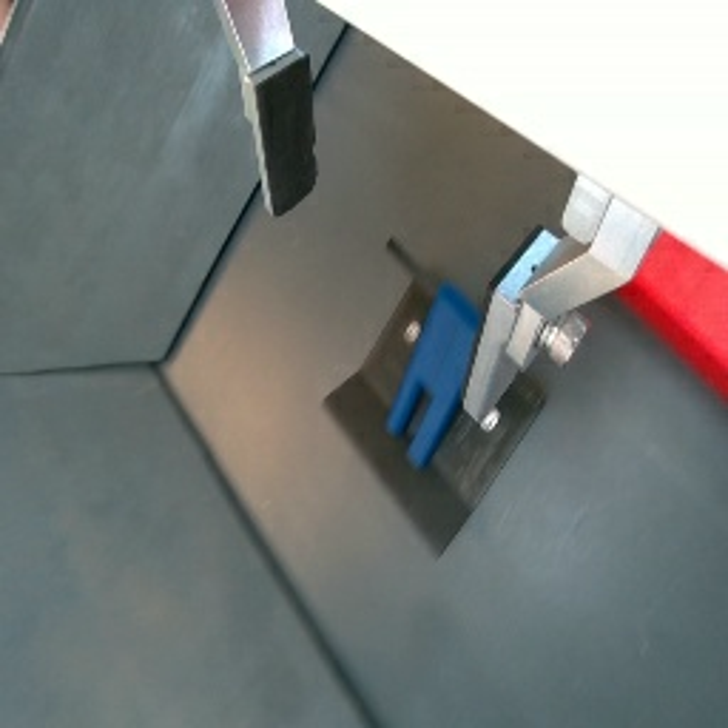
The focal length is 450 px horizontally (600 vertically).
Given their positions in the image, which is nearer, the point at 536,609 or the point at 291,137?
the point at 291,137

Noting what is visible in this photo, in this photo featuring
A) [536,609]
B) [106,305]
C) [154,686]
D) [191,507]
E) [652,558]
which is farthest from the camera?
[106,305]

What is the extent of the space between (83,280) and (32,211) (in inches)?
2.27

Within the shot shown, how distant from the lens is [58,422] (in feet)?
1.35

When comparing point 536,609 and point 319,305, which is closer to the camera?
point 536,609

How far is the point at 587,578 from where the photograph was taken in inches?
11.52

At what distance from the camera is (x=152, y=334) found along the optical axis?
1.447 feet

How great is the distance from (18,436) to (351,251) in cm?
32.6

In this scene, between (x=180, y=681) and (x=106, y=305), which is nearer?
(x=180, y=681)

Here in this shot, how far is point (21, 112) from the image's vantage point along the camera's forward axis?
36.7cm

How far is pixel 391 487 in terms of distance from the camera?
12.30 inches

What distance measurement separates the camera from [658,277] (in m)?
0.25

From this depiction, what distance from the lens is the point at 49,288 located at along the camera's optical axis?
0.41m

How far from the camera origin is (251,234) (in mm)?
423

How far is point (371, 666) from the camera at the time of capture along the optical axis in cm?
34.7

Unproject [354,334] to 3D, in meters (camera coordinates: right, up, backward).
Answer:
(-0.001, 0.019, -0.373)

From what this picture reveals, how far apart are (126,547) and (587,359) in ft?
1.23

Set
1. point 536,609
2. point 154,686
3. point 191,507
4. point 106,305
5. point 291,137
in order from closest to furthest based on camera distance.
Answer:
point 291,137, point 536,609, point 154,686, point 191,507, point 106,305

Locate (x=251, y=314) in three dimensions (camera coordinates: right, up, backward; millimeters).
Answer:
(-98, 35, -416)

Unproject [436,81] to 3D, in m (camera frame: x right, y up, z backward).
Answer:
(0.066, 0.173, -0.360)

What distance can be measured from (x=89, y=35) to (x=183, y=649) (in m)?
0.38

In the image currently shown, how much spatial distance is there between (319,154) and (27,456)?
0.33 m

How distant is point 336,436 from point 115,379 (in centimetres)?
23.9
